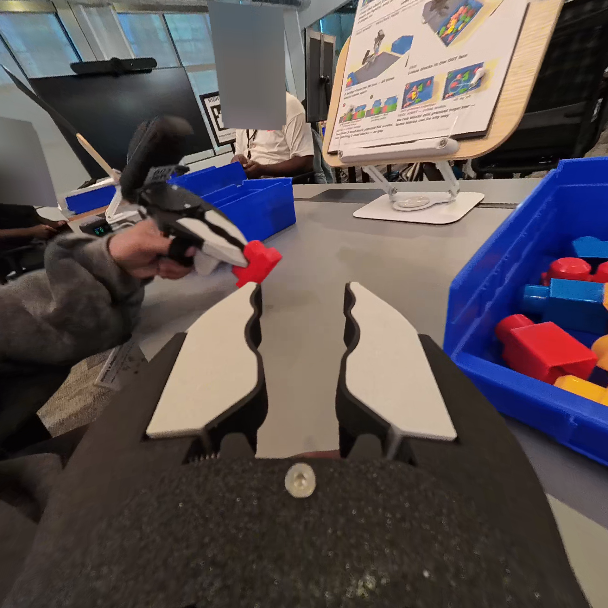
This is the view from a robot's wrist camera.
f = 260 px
point (158, 207) camera range (centimetres): 29.4
sensor-to-point (347, 218) distance (centimetres): 59.5
point (197, 268) range from camera (centimetres): 33.0
point (467, 47) z distance from camera (centimetres): 35.0
distance between point (158, 207) and point (47, 5) (centimetres): 559.0
farther of point (47, 5) and point (515, 424): point (47, 5)
point (101, 89) depth estimate (centimetres): 293.2
